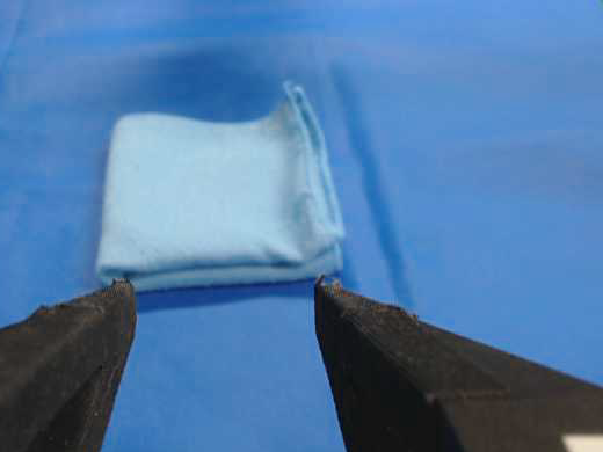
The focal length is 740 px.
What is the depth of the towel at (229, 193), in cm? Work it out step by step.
Physical span ≈ 14.5 cm
Edge pixels: (104, 219), (330, 173)
Span in pixels = √((330 − 104)² + (219 − 173)²) = 231 px
Distance = focal length × physical span ÷ span in pixels = 740 × 14.5 ÷ 231 = 46.5 cm
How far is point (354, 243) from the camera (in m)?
0.433
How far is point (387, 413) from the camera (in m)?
0.113
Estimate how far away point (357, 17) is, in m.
0.636
